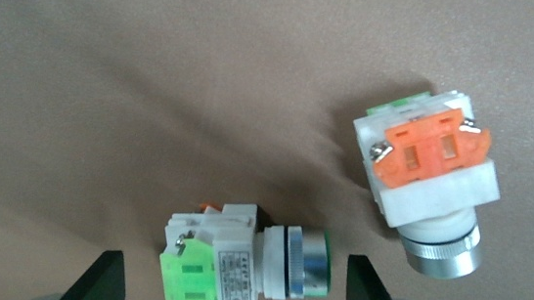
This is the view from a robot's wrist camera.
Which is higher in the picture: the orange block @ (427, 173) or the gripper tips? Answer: the orange block @ (427, 173)
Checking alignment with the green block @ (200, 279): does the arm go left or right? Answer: left
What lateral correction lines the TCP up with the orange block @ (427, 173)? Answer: 6.4 cm to the right
